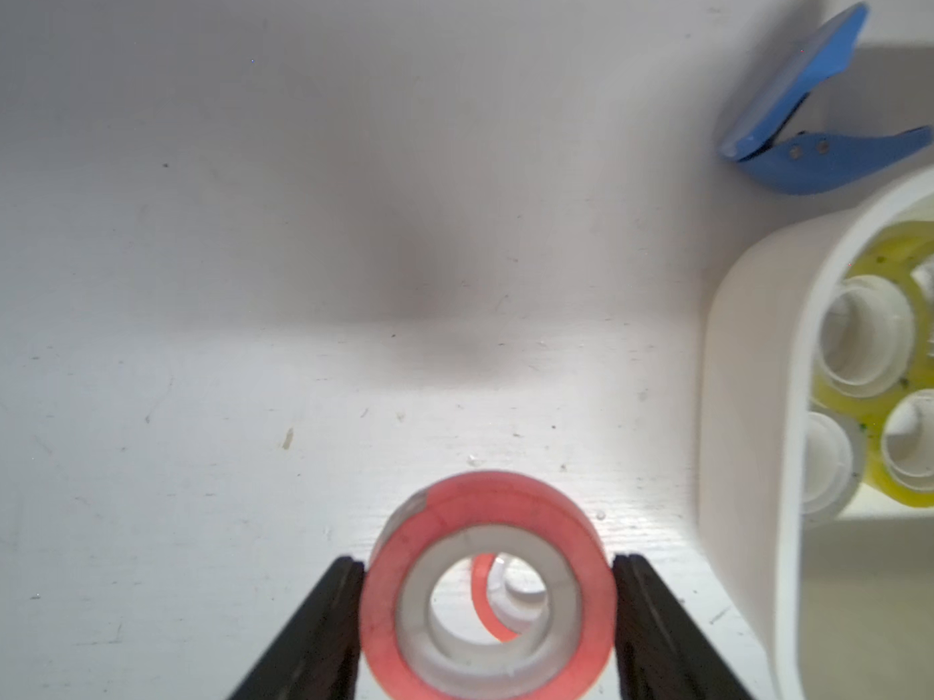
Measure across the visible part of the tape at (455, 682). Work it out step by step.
Real size: about 5.0 cm
Edges: (361, 599), (616, 599)
Apparent size = 616 - 361 = 255 px
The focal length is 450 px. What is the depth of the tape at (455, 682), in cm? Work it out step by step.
Distance from the camera = focal length * real size / apparent size = 450 * 5.0 / 255 = 8.8 cm
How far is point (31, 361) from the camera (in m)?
0.161
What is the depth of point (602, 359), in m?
0.173
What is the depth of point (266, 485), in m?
0.170
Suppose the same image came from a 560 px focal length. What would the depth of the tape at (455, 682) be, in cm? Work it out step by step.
Distance from the camera = focal length * real size / apparent size = 560 * 5.0 / 255 = 11.0 cm
